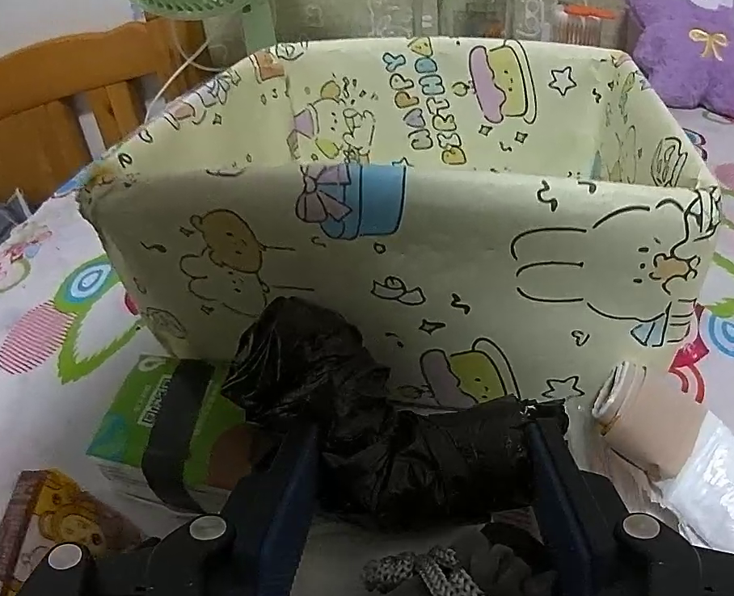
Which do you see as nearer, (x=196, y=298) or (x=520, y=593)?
(x=520, y=593)

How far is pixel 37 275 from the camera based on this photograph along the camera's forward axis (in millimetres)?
296

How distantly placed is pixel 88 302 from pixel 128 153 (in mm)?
138

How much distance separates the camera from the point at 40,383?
0.219m

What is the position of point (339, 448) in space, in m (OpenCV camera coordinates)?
(-0.007, 0.035, 0.112)

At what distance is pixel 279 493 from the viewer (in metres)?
0.086

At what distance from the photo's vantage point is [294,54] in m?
0.245

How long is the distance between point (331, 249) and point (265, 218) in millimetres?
20

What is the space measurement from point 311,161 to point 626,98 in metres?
0.178

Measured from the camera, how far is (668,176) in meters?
0.125

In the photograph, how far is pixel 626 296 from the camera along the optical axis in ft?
0.398

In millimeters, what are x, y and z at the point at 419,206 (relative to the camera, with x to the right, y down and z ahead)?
(13, -22, 118)

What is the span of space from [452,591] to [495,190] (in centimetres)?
8.6

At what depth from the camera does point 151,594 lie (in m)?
0.058

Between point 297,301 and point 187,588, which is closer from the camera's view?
point 187,588

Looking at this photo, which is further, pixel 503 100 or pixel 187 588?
pixel 503 100

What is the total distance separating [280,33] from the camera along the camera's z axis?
1.952ft

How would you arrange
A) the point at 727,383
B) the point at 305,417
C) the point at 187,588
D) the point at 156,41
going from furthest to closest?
the point at 156,41
the point at 727,383
the point at 305,417
the point at 187,588

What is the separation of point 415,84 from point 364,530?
0.208 metres

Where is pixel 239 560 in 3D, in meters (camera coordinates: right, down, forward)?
(-0.021, 0.042, 0.070)

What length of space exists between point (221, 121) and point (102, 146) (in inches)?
27.77

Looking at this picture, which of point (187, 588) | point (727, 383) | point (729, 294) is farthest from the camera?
point (729, 294)

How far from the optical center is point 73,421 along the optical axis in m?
0.198
